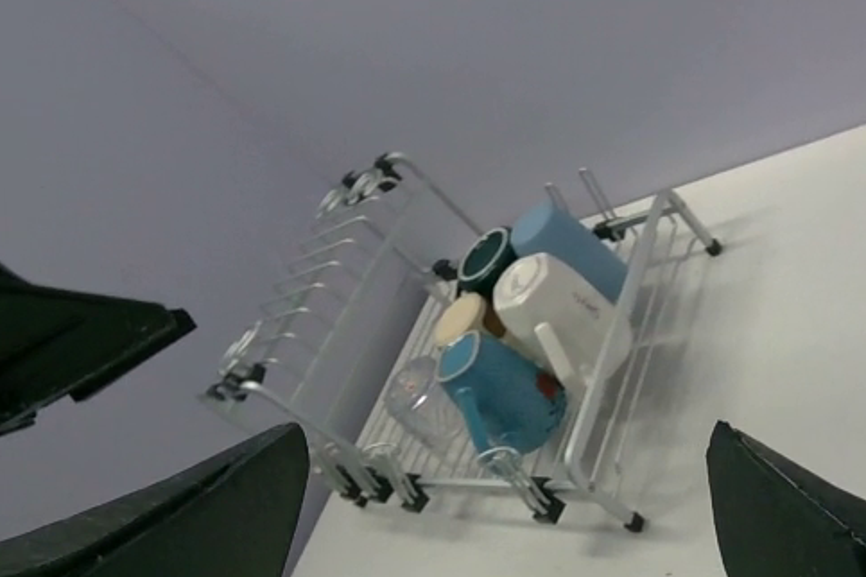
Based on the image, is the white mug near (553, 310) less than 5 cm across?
No

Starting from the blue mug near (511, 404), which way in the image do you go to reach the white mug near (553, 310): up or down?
Up

